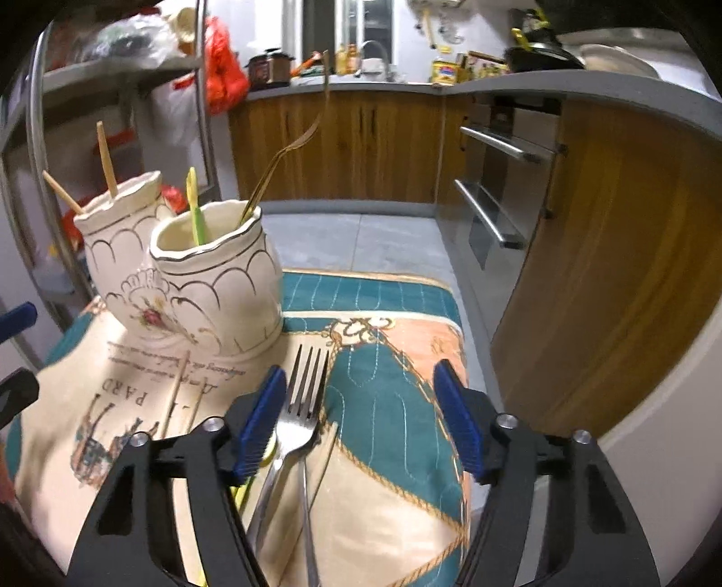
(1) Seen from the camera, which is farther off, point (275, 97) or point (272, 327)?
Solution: point (275, 97)
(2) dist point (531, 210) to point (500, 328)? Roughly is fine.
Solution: approximately 30 centimeters
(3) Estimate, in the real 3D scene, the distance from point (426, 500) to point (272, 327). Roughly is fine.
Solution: approximately 15 centimeters
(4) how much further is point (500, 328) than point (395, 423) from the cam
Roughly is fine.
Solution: approximately 49 centimeters
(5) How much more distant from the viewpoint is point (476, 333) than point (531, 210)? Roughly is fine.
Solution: approximately 34 centimeters
